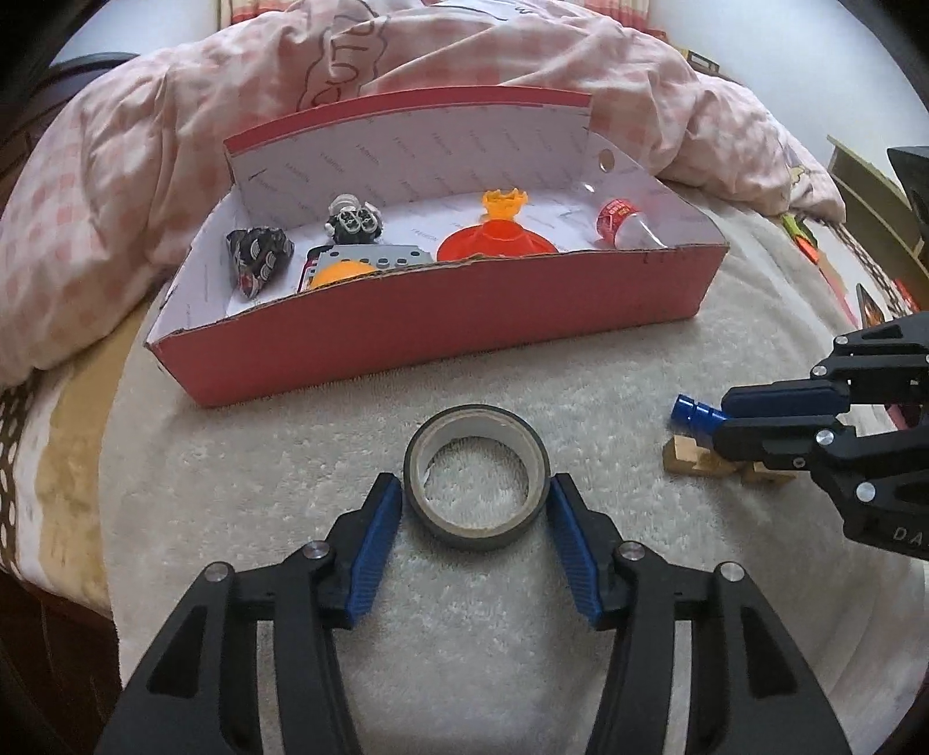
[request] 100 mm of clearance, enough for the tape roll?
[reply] yep
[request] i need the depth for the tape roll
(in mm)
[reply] 127 mm
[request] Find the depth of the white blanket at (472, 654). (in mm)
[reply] 89 mm
